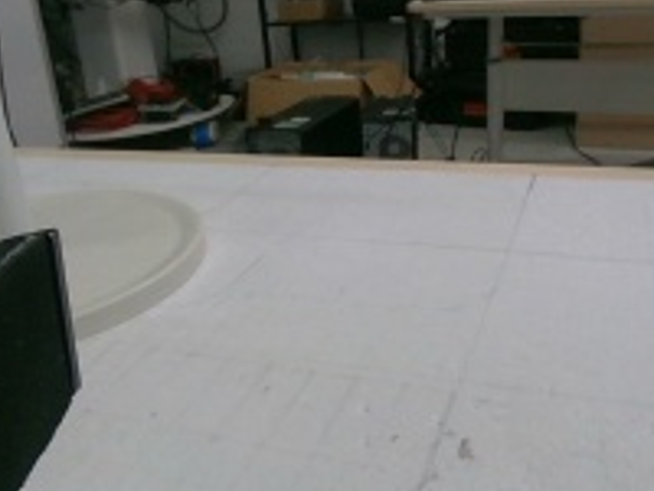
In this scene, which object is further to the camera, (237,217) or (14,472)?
(237,217)

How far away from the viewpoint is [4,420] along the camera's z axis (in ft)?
0.257

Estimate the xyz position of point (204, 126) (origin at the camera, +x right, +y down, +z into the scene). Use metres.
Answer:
(-0.481, -0.470, 2.788)

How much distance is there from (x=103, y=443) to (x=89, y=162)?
1.323 feet

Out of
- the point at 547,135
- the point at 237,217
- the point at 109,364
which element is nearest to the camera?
the point at 109,364

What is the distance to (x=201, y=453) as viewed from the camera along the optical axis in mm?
253

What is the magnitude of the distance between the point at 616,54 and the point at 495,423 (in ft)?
8.033

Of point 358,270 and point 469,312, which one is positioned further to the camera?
point 358,270

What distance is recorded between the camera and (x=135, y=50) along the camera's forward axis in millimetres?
2981

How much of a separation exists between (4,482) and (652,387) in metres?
0.245

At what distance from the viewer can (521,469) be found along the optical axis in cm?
23.2

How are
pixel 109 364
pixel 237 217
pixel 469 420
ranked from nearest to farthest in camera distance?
pixel 469 420 < pixel 109 364 < pixel 237 217

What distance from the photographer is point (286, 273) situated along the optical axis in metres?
0.380

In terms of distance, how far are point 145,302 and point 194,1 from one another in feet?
10.931

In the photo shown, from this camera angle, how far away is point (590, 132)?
2633 mm

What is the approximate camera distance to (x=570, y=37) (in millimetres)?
2593

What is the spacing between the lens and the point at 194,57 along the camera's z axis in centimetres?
349.7

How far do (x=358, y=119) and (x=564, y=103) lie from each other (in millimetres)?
563

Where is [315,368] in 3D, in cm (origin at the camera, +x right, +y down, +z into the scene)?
(-0.5, 5.1, 29.6)

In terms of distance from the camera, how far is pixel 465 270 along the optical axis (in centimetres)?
36.8

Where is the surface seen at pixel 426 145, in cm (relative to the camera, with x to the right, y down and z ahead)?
(36.3, -36.5, 258.5)

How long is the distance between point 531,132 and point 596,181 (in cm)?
251.3
